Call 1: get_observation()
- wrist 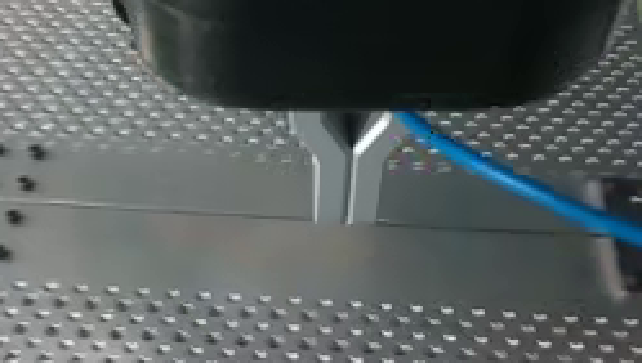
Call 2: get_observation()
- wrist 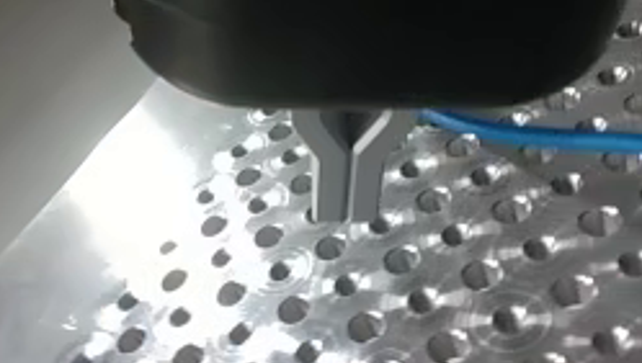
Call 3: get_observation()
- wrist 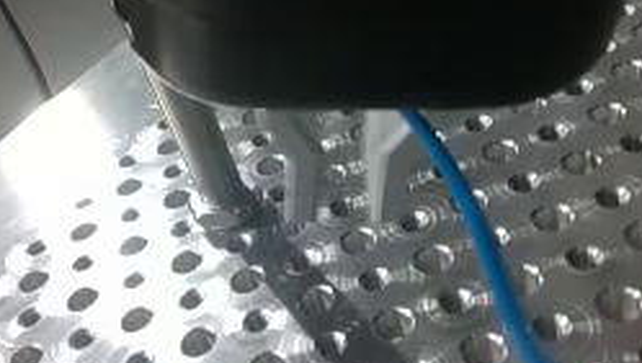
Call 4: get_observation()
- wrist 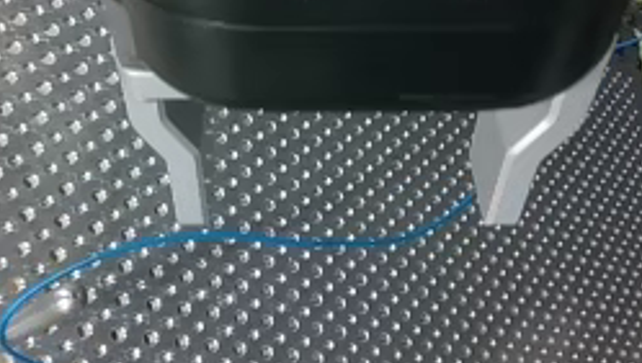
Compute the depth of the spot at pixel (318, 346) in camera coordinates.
about 20.5 inches

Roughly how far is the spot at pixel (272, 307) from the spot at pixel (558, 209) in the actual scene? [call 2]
about 2.8 inches

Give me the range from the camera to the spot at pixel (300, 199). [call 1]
about 22.3 inches

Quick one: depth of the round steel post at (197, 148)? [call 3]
about 7.5 inches

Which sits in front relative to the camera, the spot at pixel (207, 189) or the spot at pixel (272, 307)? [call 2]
the spot at pixel (272, 307)

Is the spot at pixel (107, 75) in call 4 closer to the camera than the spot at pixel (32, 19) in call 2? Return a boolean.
true

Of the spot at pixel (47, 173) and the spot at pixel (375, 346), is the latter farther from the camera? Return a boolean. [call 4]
true

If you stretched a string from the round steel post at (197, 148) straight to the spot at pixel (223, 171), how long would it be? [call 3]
about 0.4 inches

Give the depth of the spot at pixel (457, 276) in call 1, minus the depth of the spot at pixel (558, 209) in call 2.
13.8 inches

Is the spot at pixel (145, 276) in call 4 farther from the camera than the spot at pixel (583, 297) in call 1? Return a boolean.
false

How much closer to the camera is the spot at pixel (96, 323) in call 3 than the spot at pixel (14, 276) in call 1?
12.5 inches

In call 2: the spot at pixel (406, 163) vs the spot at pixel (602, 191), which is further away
the spot at pixel (406, 163)

